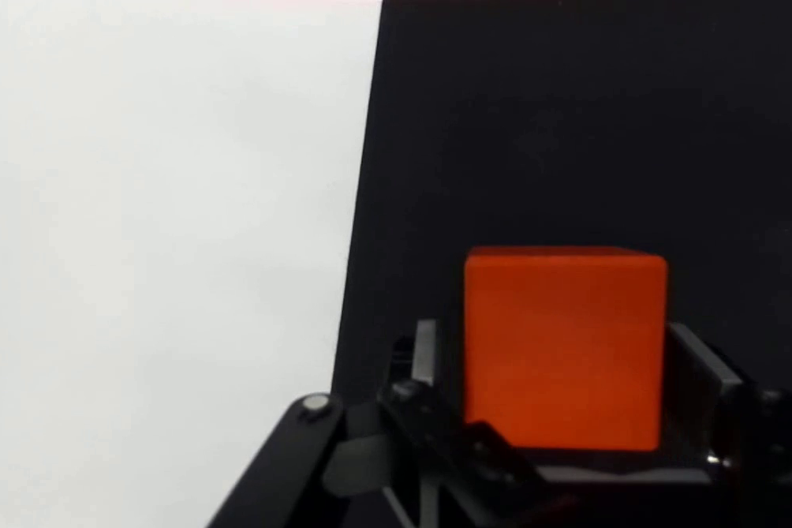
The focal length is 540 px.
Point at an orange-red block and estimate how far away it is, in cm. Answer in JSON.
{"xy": [563, 302], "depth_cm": 13.5}
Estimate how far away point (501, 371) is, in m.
0.140
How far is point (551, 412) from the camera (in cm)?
14.1
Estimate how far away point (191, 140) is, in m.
0.190
